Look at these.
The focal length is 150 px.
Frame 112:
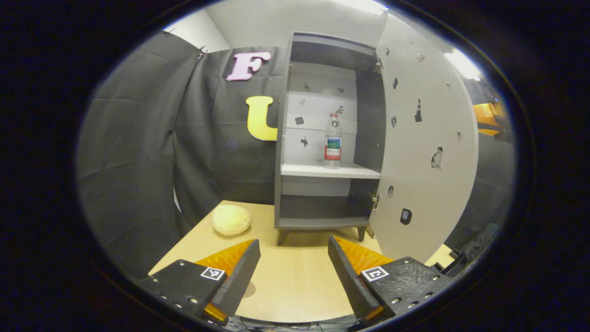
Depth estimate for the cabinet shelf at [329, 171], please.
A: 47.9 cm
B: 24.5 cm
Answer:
A
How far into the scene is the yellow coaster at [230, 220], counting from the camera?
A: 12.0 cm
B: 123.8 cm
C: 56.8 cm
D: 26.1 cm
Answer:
C
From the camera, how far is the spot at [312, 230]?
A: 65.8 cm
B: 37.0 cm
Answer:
A
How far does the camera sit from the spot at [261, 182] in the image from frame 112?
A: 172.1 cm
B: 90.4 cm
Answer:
B
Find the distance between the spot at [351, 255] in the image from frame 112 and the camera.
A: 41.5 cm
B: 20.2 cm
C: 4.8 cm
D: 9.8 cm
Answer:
D
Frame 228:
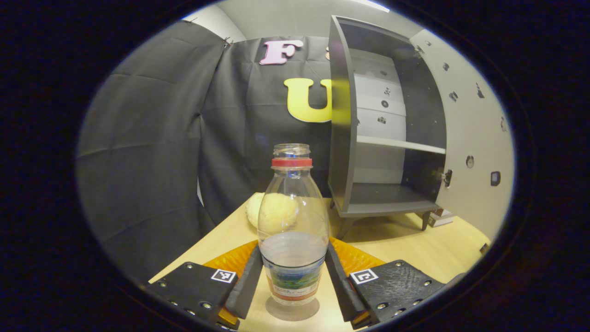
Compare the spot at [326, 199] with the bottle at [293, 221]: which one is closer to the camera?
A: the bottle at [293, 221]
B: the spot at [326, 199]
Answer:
A
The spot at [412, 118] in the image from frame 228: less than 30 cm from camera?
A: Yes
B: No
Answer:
B
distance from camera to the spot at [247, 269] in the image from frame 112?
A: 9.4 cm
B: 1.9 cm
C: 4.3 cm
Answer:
A
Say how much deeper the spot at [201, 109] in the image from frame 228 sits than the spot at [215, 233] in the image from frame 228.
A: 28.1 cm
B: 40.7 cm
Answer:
A
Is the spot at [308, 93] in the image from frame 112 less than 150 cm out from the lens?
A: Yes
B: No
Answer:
A
